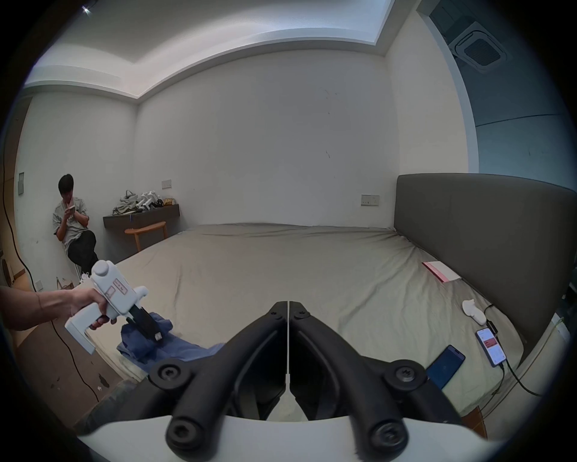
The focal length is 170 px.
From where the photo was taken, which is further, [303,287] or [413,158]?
[413,158]

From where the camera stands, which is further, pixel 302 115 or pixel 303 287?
pixel 302 115

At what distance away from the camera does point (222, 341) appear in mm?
375

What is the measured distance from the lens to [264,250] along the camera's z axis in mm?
1003

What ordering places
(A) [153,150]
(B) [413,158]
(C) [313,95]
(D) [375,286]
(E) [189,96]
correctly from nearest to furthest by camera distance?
(D) [375,286] → (B) [413,158] → (C) [313,95] → (E) [189,96] → (A) [153,150]

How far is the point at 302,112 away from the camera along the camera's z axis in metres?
1.27

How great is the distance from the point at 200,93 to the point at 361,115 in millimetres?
1677

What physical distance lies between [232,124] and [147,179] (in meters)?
1.38

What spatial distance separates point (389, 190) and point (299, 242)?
38.07 inches

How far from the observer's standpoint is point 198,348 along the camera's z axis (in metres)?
0.33

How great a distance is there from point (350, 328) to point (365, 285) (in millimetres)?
250

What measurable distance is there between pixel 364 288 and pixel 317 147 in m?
1.21

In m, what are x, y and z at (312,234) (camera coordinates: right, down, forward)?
(0.182, 0.023, 1.280)

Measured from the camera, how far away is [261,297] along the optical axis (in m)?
0.58

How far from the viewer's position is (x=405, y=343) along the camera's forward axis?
1.070ft

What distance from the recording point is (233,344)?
6.2cm

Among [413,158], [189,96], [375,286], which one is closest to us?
[375,286]

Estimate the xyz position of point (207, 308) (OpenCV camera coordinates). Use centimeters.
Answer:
(-27.5, 26.1, 49.8)

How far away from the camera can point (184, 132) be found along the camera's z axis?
1.44 meters

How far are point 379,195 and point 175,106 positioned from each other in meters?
2.44

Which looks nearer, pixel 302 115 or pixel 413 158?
pixel 413 158

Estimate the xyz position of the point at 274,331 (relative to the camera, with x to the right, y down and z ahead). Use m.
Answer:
(-0.007, 0.051, 0.077)

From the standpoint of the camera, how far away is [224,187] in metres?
1.55
